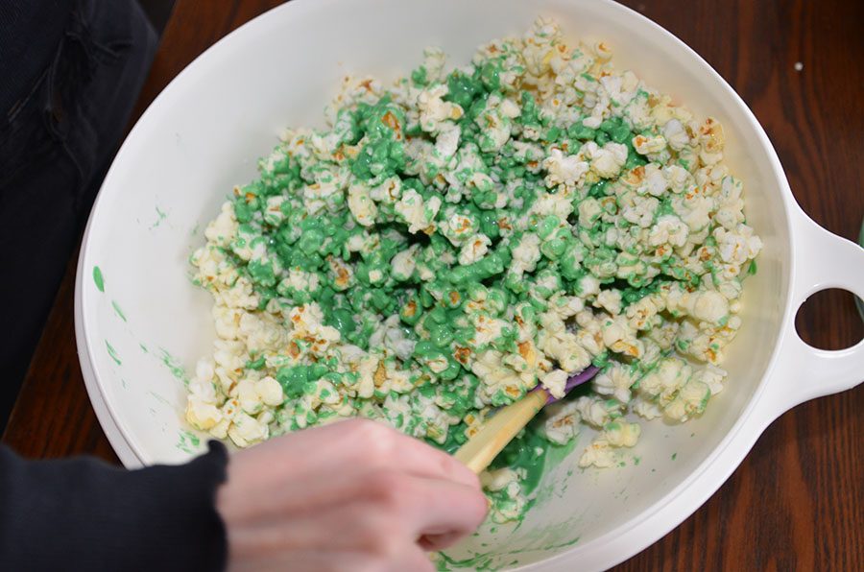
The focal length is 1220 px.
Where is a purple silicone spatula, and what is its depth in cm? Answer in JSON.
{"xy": [512, 423], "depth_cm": 64.0}
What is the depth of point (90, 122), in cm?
76.0
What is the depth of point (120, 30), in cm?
75.6
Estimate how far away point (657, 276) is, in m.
0.676
